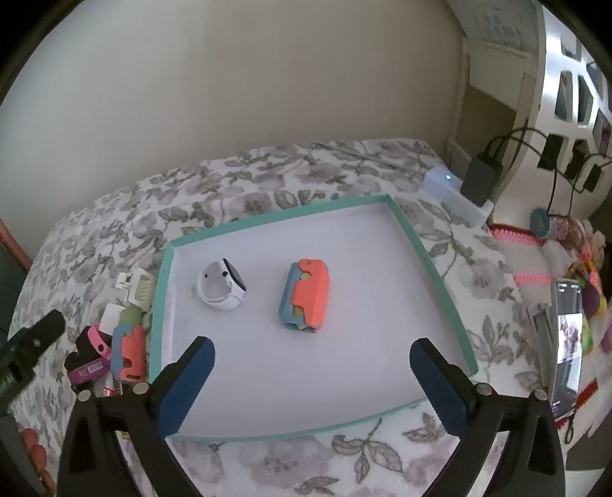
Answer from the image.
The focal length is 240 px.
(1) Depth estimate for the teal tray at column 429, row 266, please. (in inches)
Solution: Close to 8.8 inches.
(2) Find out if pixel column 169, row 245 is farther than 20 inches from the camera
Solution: no
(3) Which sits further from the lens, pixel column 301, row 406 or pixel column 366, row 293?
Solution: Looks like pixel column 366, row 293.
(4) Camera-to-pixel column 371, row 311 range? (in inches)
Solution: It's 8.9 inches away.
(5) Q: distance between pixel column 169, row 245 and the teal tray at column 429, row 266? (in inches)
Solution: approx 12.3 inches
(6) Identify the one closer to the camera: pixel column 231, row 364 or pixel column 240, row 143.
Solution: Pixel column 231, row 364 is closest.
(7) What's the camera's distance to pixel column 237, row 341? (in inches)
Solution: Its depth is about 8.6 inches.
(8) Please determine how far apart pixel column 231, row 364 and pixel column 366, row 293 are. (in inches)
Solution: They're about 6.0 inches apart.
